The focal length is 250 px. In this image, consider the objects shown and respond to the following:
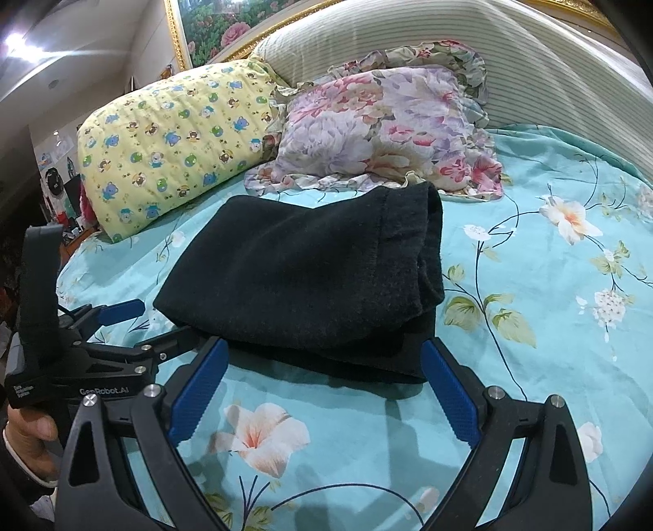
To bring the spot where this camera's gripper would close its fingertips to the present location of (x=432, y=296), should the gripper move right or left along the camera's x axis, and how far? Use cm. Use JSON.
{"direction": "right", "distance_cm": 5.6}

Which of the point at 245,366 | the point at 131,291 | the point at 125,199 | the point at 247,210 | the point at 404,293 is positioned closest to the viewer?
the point at 404,293

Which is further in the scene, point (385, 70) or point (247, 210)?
point (385, 70)

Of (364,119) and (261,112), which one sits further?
(261,112)

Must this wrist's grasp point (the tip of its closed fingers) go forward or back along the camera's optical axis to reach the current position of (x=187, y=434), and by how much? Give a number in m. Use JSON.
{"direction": "back", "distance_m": 0.063}

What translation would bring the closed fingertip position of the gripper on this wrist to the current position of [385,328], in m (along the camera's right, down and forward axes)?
(0.032, -0.005, 0.000)

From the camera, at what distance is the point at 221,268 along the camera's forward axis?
0.210 meters

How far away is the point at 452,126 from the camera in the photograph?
0.294m

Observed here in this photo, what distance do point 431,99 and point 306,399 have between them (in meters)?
0.418

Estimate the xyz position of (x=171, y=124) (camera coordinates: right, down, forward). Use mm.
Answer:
(-319, -304, 389)

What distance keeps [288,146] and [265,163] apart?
0.090 m

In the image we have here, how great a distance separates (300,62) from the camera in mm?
430

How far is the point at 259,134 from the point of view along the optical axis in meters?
0.481

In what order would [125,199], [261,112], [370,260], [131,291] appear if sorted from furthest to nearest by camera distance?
[261,112]
[125,199]
[131,291]
[370,260]

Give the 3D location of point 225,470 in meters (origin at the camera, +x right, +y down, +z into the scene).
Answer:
(-0.065, 0.132, 0.117)

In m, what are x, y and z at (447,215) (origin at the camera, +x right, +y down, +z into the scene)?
(0.149, -0.067, 0.274)

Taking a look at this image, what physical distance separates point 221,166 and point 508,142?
1.774 ft

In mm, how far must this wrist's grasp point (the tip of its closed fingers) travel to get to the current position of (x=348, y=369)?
55

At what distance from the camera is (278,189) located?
17.16 inches

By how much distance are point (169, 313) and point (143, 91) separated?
58.3 centimetres

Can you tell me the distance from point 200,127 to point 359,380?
538 mm

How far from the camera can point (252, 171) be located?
1.636 ft

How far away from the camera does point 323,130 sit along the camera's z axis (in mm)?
394

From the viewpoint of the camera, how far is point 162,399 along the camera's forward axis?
6.5 centimetres

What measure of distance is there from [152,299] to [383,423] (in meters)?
0.310

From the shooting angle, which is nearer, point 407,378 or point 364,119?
point 407,378

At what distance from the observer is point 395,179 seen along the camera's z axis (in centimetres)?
35.9
